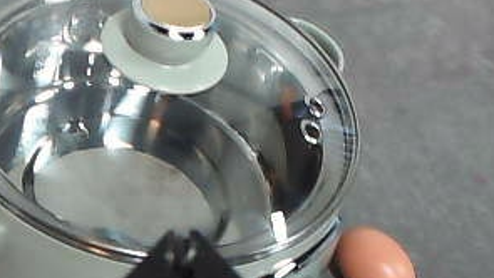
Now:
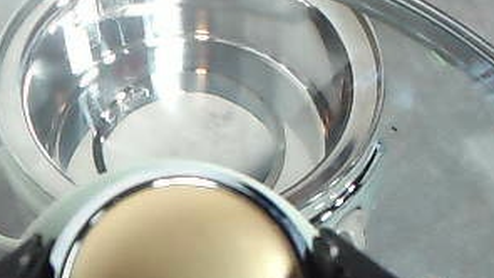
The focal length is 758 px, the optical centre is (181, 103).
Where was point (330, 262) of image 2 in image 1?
on the gripper
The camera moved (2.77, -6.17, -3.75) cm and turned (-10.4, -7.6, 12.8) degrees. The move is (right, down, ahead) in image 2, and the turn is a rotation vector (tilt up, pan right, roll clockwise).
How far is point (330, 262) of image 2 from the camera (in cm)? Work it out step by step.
In image 1: it moves with the camera, so can't triangulate
Depth by eye ≈ 11.5 cm
